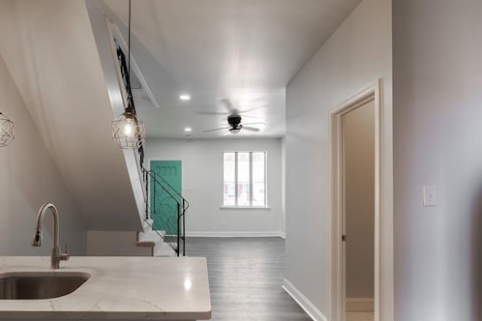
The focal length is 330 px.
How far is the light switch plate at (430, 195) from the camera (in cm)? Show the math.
Opposite edges: (430, 185), (430, 206)
Physical size ≈ 13.1 cm
Size in pixels = 206 − 185 = 21 px
Distance from the camera = focal length × physical size / size in pixels = 330 × 13.1 / 21 = 205.9 cm
